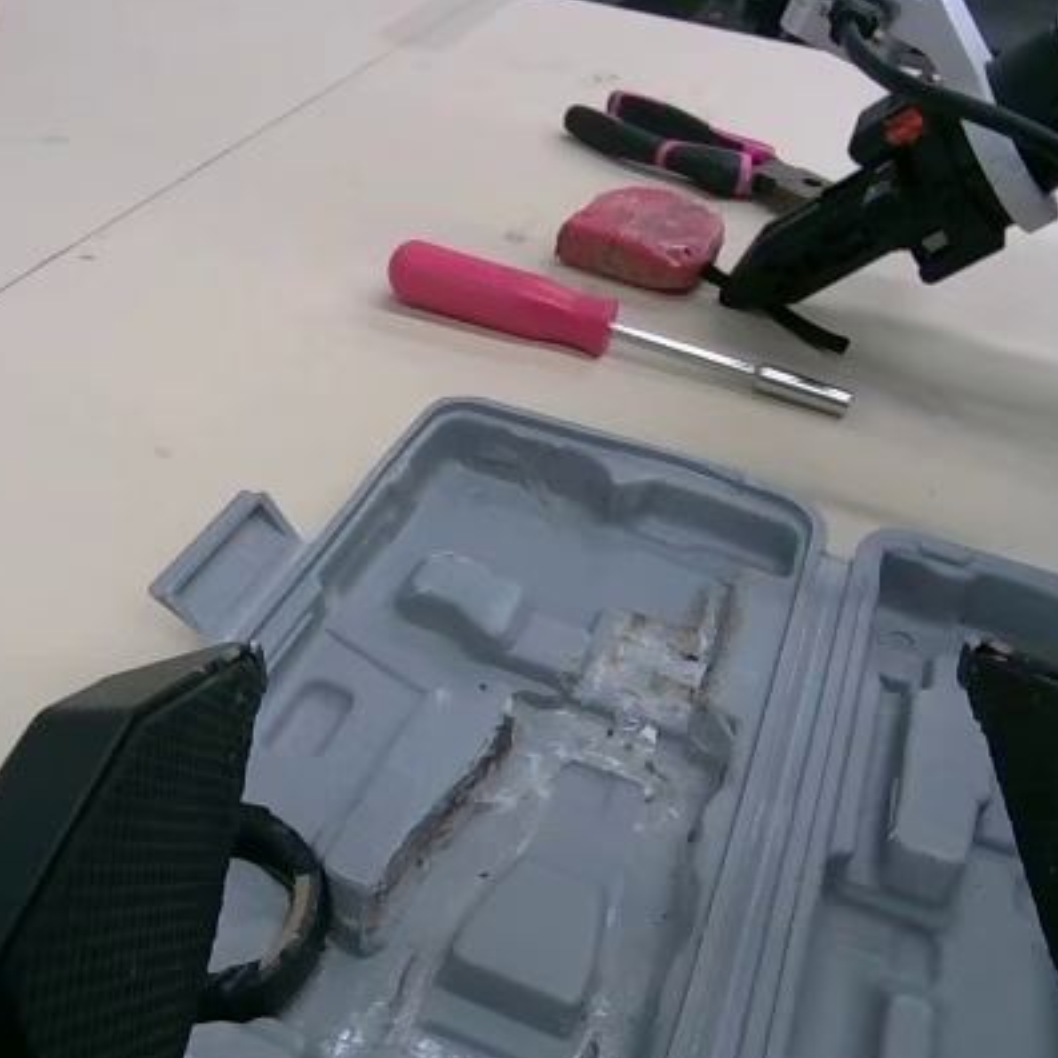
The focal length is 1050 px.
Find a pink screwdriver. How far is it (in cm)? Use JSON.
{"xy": [446, 281], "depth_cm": 38.1}
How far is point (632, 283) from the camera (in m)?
0.42
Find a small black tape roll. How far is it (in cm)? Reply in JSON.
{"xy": [246, 992], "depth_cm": 18.2}
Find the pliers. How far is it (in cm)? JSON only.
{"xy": [640, 131], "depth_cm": 50.8}
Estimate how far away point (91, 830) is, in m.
0.07
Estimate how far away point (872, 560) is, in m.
0.28
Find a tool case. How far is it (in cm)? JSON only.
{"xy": [630, 766], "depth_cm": 23.8}
